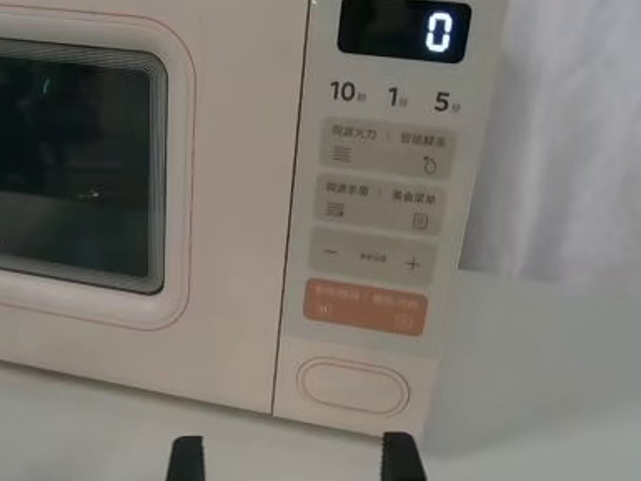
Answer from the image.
| the wide oval button located at (347, 383) depth from viewpoint | 339 mm |
| the spot at (165, 305) depth (from camera) | 339 mm |
| direct distance the spot at (17, 82)–the wide oval button located at (347, 383) | 223 mm |
| which farther the spot at (45, 193) or the spot at (440, 398) | the spot at (440, 398) |
| the spot at (568, 87) behind the spot at (44, 445) (depth) | 284 mm |
